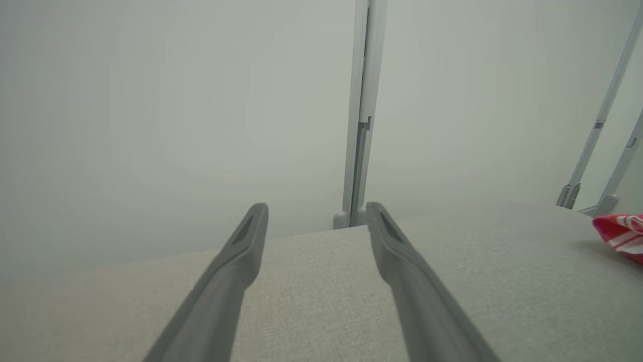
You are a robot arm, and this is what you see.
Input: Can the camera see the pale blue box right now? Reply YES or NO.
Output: NO
Input: Is a vertical grey post visible? Reply YES or NO.
Output: YES
